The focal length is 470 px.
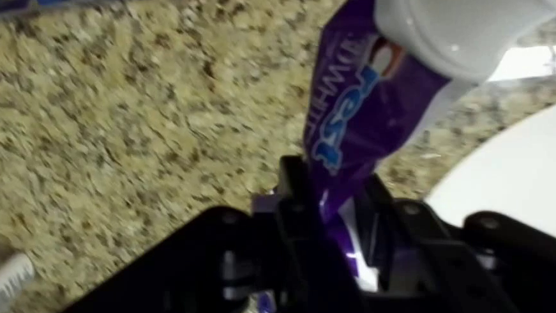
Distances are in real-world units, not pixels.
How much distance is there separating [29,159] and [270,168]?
23.4 cm

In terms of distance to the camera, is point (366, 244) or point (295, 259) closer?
point (295, 259)

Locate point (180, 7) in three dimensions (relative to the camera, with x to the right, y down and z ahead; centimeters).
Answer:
(-7.3, -11.2, 34.2)

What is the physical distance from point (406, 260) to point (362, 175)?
2.9cm

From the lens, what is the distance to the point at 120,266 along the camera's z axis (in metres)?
0.482

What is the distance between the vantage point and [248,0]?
1.090ft

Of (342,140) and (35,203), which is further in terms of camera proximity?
(35,203)

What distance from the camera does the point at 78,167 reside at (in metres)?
0.429

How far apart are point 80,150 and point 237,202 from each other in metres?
0.153

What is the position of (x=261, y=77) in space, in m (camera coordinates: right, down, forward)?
(-0.013, -0.061, 0.359)

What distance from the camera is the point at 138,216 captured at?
17.59 inches

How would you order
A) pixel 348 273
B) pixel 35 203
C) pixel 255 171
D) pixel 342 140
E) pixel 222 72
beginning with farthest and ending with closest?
pixel 35 203, pixel 255 171, pixel 222 72, pixel 342 140, pixel 348 273

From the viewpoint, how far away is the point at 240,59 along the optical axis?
0.355 m

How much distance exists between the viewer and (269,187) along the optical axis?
40.8 centimetres

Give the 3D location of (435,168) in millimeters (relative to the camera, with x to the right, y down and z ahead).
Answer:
(123, 9, 379)

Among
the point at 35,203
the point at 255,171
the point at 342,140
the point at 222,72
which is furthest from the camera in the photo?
the point at 35,203

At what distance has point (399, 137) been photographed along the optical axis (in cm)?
13.7

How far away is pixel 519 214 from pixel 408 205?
0.300 m

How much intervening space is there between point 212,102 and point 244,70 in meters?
0.039

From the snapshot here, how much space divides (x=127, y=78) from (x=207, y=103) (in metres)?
0.070

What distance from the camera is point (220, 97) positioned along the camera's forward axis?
373mm

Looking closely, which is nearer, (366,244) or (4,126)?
(366,244)

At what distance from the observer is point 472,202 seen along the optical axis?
39.0 cm
